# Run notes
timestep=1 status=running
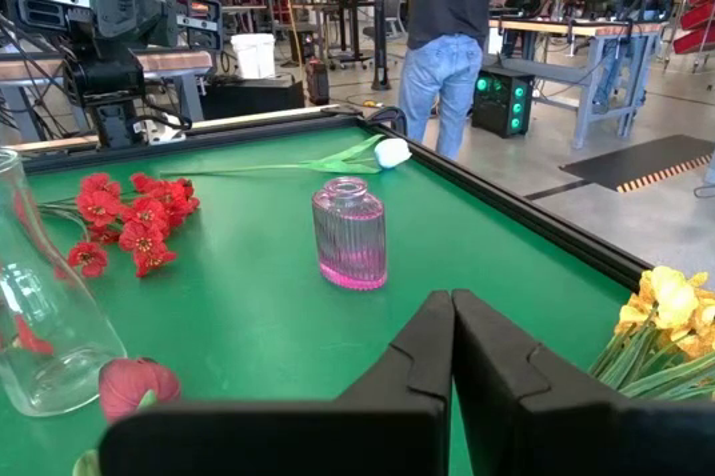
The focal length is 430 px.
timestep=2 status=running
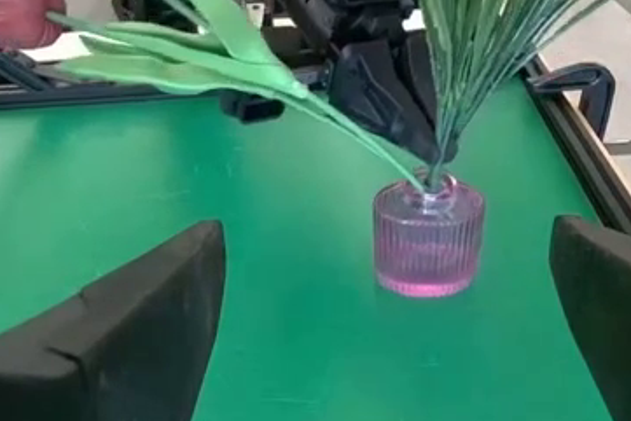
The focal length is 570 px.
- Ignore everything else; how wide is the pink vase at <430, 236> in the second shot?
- 6.8 centimeters
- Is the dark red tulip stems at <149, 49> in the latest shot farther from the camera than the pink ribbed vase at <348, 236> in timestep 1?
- no
